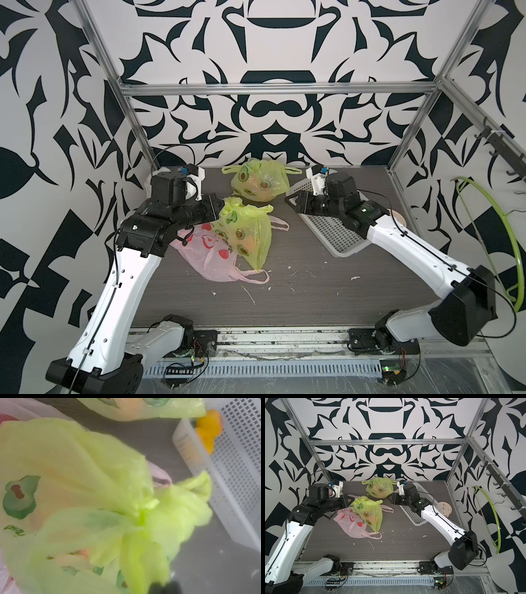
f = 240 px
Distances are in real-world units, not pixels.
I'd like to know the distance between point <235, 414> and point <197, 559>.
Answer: 35.4 cm
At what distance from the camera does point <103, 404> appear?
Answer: 36.2 cm
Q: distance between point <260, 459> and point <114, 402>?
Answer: 44.9 cm
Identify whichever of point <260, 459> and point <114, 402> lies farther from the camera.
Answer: point <260, 459>
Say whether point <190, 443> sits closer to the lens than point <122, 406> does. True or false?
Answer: false
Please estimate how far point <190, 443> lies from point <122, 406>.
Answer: 16.6 cm
